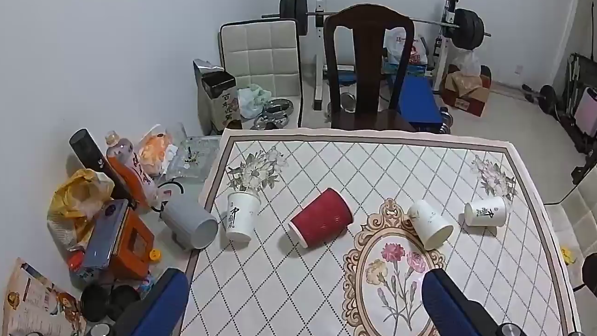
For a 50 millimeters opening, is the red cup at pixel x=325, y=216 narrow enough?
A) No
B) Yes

A

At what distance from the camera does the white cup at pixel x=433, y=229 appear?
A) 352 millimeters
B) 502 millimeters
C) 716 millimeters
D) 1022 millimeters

B

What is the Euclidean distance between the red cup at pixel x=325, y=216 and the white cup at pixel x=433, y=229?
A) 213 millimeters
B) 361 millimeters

A

